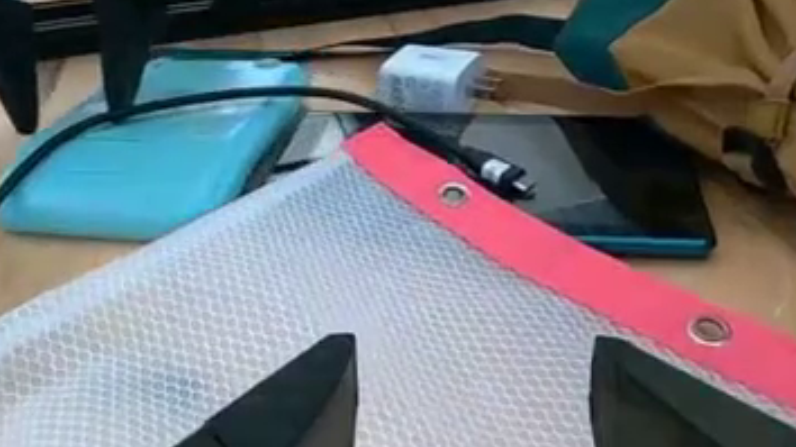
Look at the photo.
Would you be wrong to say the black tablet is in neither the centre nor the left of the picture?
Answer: No
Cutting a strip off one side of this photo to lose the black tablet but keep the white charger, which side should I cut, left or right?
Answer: Right
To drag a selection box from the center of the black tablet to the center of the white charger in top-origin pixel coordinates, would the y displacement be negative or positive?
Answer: Negative
